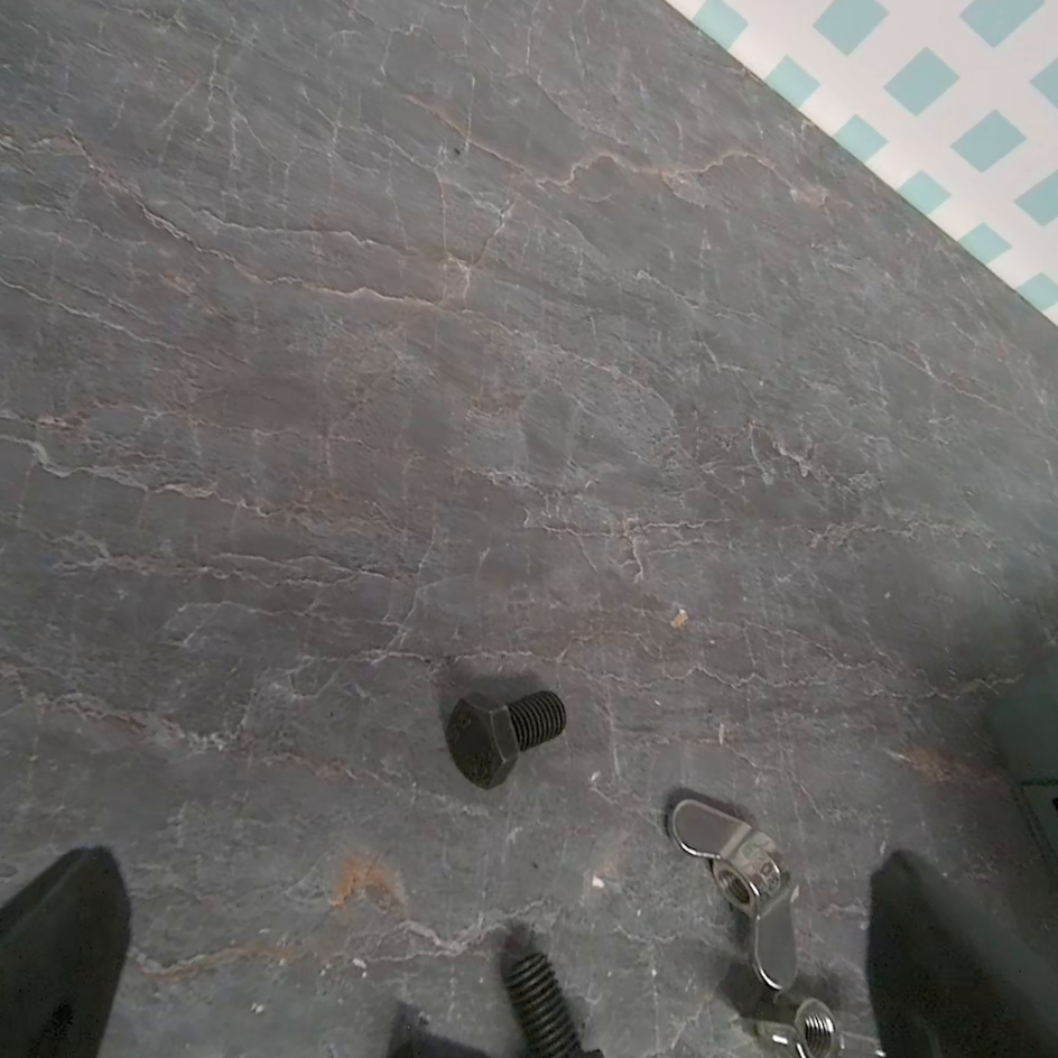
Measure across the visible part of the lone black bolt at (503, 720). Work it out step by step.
Physical size ~ 3.2 cm
Opposite edges: (455, 762), (540, 689)
Size in the image = sqrt((540 - 455)**2 + (762 - 689)**2) = 112 px
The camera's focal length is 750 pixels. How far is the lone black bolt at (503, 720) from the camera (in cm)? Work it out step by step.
Depth = focal length * physical size / size in the image = 750 * 3.2 / 112 = 21.4 cm
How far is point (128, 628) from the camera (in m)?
0.20
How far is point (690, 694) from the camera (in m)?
0.27
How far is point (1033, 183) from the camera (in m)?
0.49
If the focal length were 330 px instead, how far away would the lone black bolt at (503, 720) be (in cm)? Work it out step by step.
Depth = focal length * physical size / size in the image = 330 * 3.2 / 112 = 9.4 cm
